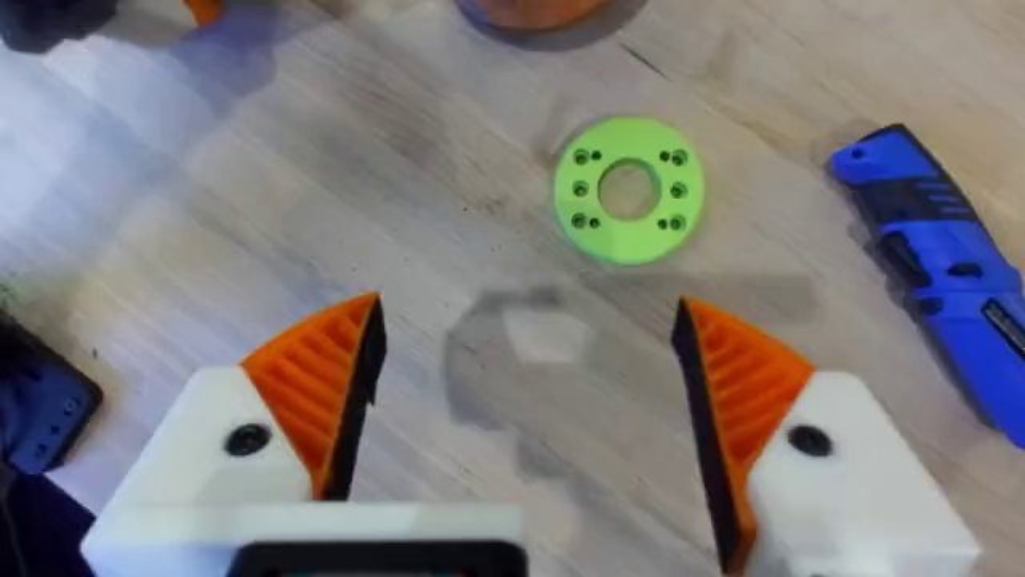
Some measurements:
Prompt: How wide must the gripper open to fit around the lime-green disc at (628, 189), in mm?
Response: 88

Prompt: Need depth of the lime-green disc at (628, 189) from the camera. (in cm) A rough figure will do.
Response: 36

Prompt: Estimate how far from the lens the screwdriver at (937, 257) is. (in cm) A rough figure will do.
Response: 32

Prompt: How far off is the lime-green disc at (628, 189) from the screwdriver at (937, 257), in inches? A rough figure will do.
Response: 7

